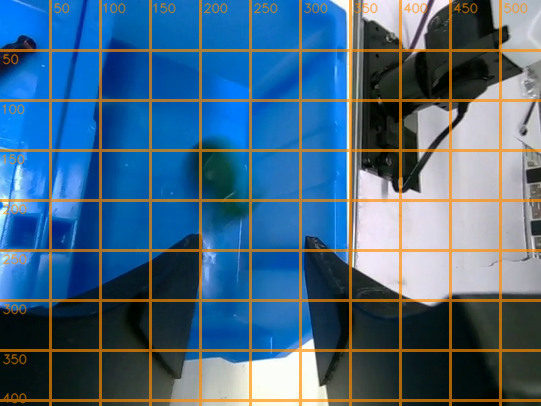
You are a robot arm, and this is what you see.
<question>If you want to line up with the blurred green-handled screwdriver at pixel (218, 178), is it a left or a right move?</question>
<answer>Left</answer>
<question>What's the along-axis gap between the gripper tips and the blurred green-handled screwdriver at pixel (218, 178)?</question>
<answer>Around 11.3 cm</answer>
